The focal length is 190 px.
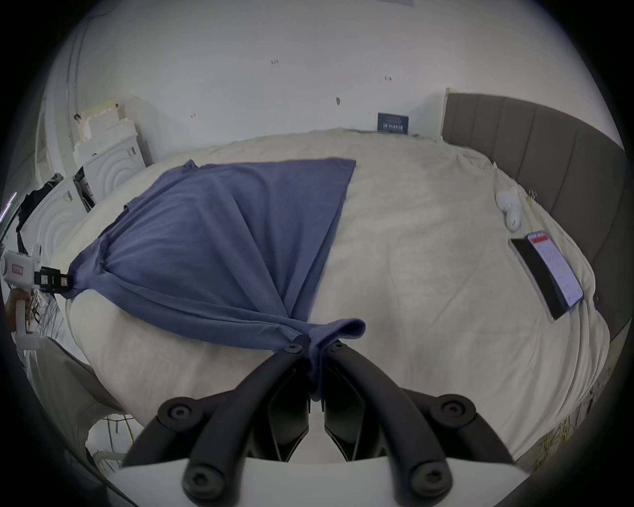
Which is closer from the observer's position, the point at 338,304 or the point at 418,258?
the point at 338,304

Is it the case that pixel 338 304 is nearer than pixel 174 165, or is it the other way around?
pixel 338 304

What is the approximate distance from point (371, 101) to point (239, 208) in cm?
100.1

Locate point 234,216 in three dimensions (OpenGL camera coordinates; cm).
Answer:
(-12.1, 5.5, -25.4)

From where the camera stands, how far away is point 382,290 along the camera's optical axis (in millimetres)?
170

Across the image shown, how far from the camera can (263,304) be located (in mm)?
161

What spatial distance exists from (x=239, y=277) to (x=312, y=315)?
0.276ft

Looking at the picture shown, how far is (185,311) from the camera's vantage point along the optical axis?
0.15 m

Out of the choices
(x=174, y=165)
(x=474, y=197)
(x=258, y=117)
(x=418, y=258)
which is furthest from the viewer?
(x=258, y=117)

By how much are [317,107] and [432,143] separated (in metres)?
0.65

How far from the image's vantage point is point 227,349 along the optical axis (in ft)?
0.48

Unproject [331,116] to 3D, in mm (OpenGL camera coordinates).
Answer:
(79, 775, -868)

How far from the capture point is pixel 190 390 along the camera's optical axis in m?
0.12

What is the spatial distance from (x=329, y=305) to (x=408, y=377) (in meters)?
0.09

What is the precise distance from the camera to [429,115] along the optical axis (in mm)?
745

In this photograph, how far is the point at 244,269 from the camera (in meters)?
0.19

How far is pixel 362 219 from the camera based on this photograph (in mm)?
243

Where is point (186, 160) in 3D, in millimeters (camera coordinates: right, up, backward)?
(-657, 473, -719)

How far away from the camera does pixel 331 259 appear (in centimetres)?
20.1

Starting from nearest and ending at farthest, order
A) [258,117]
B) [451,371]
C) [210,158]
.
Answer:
[451,371], [210,158], [258,117]

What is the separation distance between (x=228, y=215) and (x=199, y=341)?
0.587ft

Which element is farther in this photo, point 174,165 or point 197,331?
point 174,165

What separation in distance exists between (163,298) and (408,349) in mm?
250
